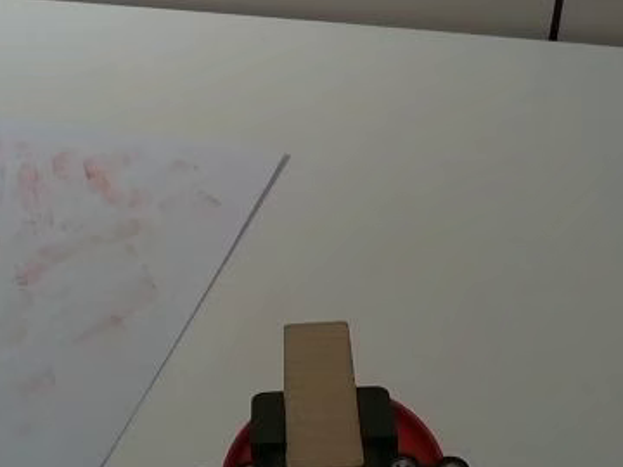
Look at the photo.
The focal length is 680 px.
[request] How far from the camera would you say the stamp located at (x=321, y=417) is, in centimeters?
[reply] approximately 17 centimeters
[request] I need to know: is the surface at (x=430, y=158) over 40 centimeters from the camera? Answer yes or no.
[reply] no
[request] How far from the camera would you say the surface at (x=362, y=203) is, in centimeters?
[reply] approximately 31 centimeters
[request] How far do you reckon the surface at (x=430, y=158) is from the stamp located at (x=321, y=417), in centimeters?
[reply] approximately 19 centimeters
